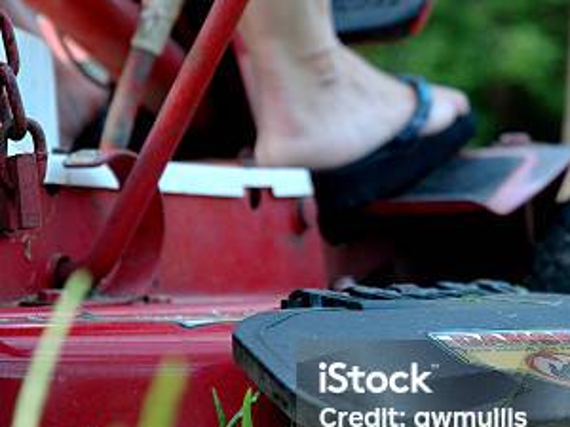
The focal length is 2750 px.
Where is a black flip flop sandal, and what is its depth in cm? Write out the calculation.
Position in the image: (392, 162)
Edges: (320, 211), (470, 112)
Size in the image = sqrt((470 - 320)^2 + (211 - 112)^2) = 180 px
Real size: about 18.0 cm
Distance = focal length * real size / size in the image = 2750 * 18.0 / 180 = 275.0 cm
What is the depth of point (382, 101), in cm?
277.8
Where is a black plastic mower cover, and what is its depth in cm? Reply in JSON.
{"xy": [481, 371], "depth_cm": 202.8}
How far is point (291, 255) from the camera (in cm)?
265.0
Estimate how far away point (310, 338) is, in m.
2.03
